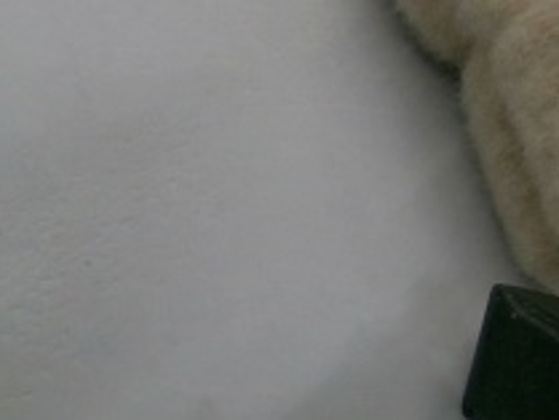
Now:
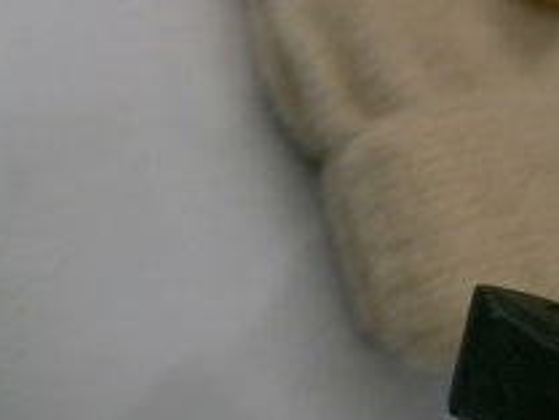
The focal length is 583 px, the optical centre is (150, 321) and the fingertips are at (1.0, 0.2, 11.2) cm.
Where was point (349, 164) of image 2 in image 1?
[509, 49]
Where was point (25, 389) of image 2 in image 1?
[96, 349]
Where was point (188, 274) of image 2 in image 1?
[292, 209]
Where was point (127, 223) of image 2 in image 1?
[215, 154]
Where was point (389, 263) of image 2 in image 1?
out of view
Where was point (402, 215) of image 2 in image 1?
out of view
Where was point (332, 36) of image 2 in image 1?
out of view
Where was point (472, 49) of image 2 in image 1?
out of view
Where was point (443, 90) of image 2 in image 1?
out of view
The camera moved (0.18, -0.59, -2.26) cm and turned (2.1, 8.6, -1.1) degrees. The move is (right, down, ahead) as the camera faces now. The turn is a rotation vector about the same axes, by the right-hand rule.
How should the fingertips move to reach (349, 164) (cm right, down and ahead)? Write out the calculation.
In image 1: (509, 49)
Lens distortion: small
Without the rotation = (509, 49) rotated by (-2.1, -8.6, 1.1) degrees = (398, 99)
Parallax in y = 99 − 164 = -65 px
Pixels from centre = 99 − 321 = -222 px
Depth = (focal length × move down − pixels from centre × move ahead) ÷ parallax = (583 × (-0.59) − (-222) × (-2.26)) ÷ (-65) = (-343.97 − 501.72) ÷ (-65) = -845.69 ÷ (-65) = 13.0 cm
Right of the camera = (x − centre x) × depth ÷ focal length = (349 − 150) × 13.0 ÷ 583 = 4.4 cm
Down from the camera = (y − centre y) × depth ÷ focal length = (164 − 321) × 13.0 ÷ 583 = -3.5 cm
Offset = (right, down, depth) − fingertips = (4.4, -3.5, 13.0) − (1.0, 0.2, 11.2) = (3.4, -3.7, 1.8) cm
Would closing now pinch that exact spot? no
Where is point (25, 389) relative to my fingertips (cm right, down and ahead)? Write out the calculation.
In image 1: (96, 349)
Lens distortion: small
Without the rotation = (96, 349) rotated by (-2.1, -8.6, 1.1) degrees = (5, 370)
Parallax in x = 5 − 25 = -20 px
Pixels from centre = 5 − 150 = -145 px
Depth = (focal length × move right − pixels from centre × move ahead) ÷ parallax = (583 × 0.18 − (-145) × (-2.26)) ÷ (-20) = (104.94 − 327.7) ÷ (-20) = -222.76 ÷ (-20) = 11.1 cm
Right of the camera = (x − centre x) × depth ÷ focal length = (25 − 150) × 11.1 ÷ 583 = -2.4 cm
Down from the camera = (y − centre y) × depth ÷ focal length = (389 − 321) × 11.1 ÷ 583 = 1.3 cm
Offset = (right, down, depth) − fingertips = (-2.4, 1.3, 11.1) − (1.0, 0.2, 11.2) = (-3.4, 1.1, -0.1) cm
Would closing now pinch that exact spot? maybe
